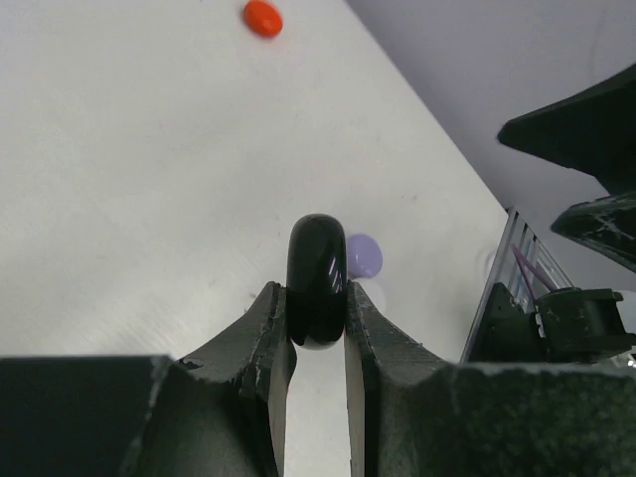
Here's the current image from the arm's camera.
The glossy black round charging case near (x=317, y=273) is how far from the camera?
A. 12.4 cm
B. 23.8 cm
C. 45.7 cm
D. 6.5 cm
A
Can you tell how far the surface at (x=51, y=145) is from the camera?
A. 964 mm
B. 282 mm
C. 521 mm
B
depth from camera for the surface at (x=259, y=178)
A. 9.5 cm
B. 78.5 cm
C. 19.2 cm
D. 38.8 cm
D
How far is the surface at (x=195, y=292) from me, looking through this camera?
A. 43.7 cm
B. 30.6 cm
B
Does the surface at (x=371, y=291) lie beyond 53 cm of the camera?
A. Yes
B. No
B
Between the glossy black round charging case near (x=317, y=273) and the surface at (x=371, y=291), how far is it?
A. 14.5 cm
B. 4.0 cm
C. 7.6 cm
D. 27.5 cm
D
